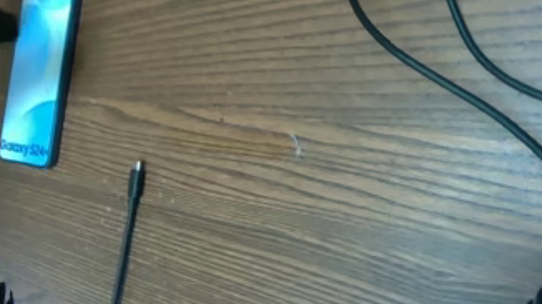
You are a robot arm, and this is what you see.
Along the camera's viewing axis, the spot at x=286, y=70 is 34.8 cm out.
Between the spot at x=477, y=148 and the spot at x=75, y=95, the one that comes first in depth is the spot at x=477, y=148.
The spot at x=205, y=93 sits 38.1 cm from the camera.
